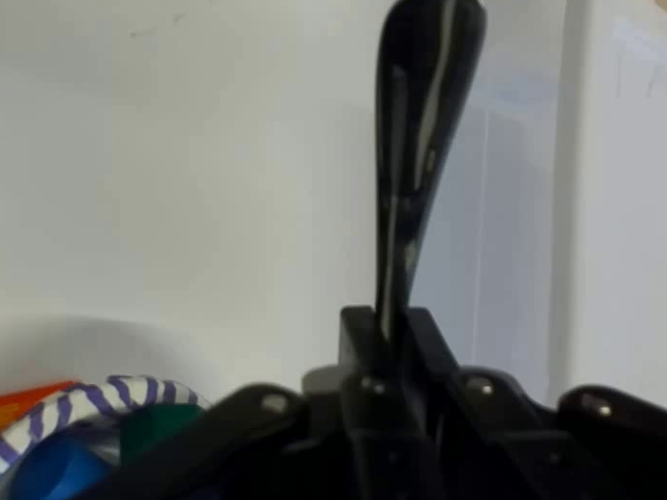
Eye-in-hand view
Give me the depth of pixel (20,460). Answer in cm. 23.2
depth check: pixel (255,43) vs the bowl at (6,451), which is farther pixel (255,43)
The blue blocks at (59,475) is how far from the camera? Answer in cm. 24.2
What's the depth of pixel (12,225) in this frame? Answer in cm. 26.4
